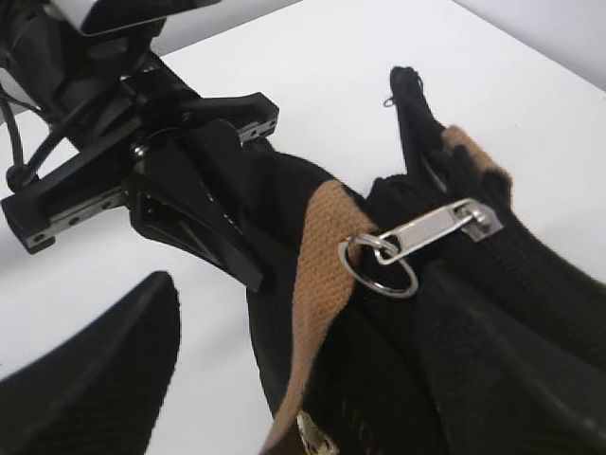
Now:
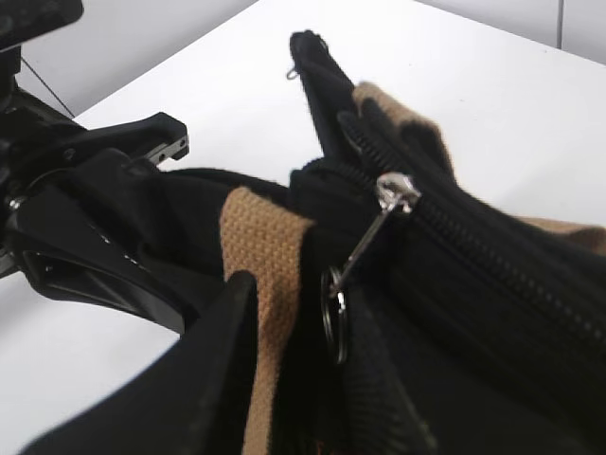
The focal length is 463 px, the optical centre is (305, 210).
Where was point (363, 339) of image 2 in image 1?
on the gripper
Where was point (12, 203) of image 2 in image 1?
[137, 150]
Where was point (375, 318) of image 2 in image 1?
on the gripper
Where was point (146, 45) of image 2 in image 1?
[223, 19]
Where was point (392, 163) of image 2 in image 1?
[474, 188]
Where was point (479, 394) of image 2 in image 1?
on the gripper
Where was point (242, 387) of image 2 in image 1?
on the gripper
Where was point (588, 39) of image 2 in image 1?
out of view
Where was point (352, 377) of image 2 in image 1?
on the gripper
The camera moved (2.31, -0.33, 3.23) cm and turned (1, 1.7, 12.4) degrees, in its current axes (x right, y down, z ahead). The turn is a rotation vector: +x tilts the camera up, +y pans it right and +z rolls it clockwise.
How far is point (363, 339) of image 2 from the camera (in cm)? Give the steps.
In image 1: it moves with the camera, so can't triangulate
Estimated depth ≈ 9.2 cm
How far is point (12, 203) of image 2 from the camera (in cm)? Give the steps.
In image 1: (137, 150)
Lens distortion: small
With the camera's turn undone = (137, 150) rotated by (-1, -1.7, -12.4) degrees = (113, 197)
Shift in x = 113 - 12 = 101 px
Pixels from centre = 113 - 305 = -192 px
Depth = (focal length * move right - pixels from centre * move ahead) / shift = (463 * 2.31 - (-192) * 3.23) / 101 = (1069.53 - (-620.16)) / 101 = 1689.69 / 101 = 16.7 cm
